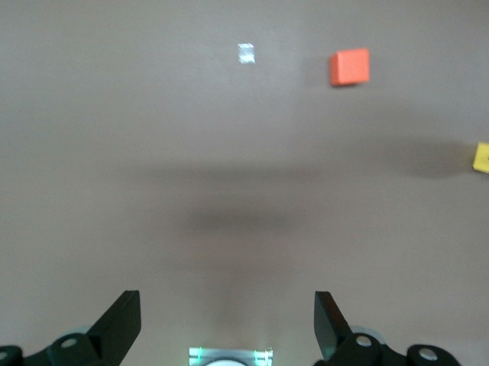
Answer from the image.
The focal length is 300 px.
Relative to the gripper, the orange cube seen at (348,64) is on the right.
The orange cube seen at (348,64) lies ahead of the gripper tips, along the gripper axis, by 34 cm.
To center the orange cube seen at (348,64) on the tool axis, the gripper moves 18 cm to the right and 23 cm up.
